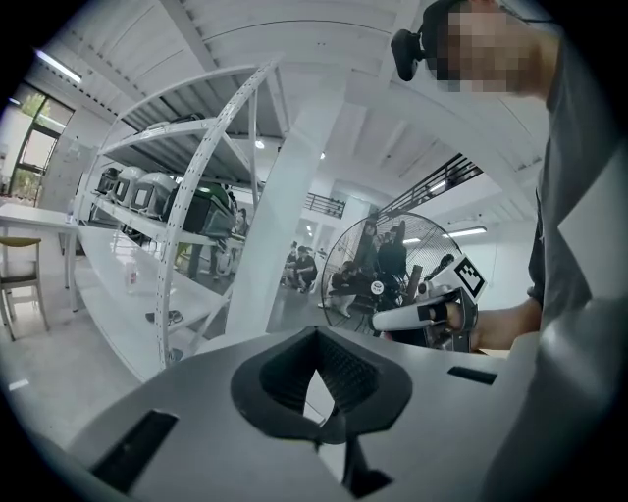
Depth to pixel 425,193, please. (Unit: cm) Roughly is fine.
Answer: It's roughly 322 cm from the lens.
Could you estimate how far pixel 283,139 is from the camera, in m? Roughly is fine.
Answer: Depth: 0.96 m.
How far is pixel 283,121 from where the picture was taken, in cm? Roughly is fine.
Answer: Estimated at 79 cm.
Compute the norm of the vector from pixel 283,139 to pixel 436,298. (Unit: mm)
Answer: The distance is about 1277 mm.
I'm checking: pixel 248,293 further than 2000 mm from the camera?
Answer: no
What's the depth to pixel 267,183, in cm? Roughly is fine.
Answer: Looks like 82 cm.
